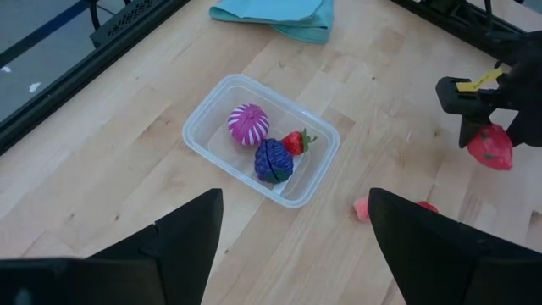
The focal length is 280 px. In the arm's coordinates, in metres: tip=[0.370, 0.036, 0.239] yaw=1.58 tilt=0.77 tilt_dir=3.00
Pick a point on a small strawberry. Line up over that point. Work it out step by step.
Small strawberry: pixel (295, 143)
Spot straight below the gripper: (253, 251)
Error right in the image ~ 0.049 m
Error up in the image ~ 0.133 m
Image right, in the arm's axes = (cos(yaw), sin(yaw)) = (cos(1.58), sin(1.58)) = (-0.009, 1.000)
Image up, in the arm's axes = (-sin(yaw), cos(yaw)) = (-1.000, -0.009)
Move = error right * image right + error up * image up = 0.049 * (-0.009, 1.000) + 0.133 * (-1.000, -0.009) = (-0.133, 0.048) m
Target = tip + move = (0.370, 0.036) + (-0.133, 0.048) = (0.237, 0.084) m
Distance to move = sqrt((-0.133)**2 + 0.048**2) = 0.141 m
Already lined up (within 0.02 m)? 0.141 >= 0.02, so no
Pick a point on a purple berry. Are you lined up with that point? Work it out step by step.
Purple berry: pixel (273, 159)
Spot straight below the gripper: (253, 251)
Error right in the image ~ 0.017 m
Error up in the image ~ 0.103 m
Image right, in the arm's axes = (cos(yaw), sin(yaw)) = (cos(1.58), sin(1.58)) = (-0.009, 1.000)
Image up, in the arm's axes = (-sin(yaw), cos(yaw)) = (-1.000, -0.009)
Move = error right * image right + error up * image up = 0.017 * (-0.009, 1.000) + 0.103 * (-1.000, -0.009) = (-0.103, 0.016) m
Target = tip + move = (0.370, 0.036) + (-0.103, 0.016) = (0.267, 0.052) m
Distance to move = sqrt((-0.103)**2 + 0.016**2) = 0.104 m
Lined up (within 0.02 m)? 0.104 >= 0.02, so no
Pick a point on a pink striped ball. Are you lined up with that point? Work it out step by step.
Pink striped ball: pixel (247, 124)
Spot straight below the gripper: (253, 251)
Error right in the image ~ -0.016 m
Error up in the image ~ 0.149 m
Image right, in the arm's axes = (cos(yaw), sin(yaw)) = (cos(1.58), sin(1.58)) = (-0.009, 1.000)
Image up, in the arm's axes = (-sin(yaw), cos(yaw)) = (-1.000, -0.009)
Move = error right * image right + error up * image up = -0.016 * (-0.009, 1.000) + 0.149 * (-1.000, -0.009) = (-0.149, -0.017) m
Target = tip + move = (0.370, 0.036) + (-0.149, -0.017) = (0.221, 0.019) m
Distance to move = sqrt((-0.149)**2 + (-0.017)**2) = 0.150 m
Lined up (within 0.02 m)? 0.150 >= 0.02, so no
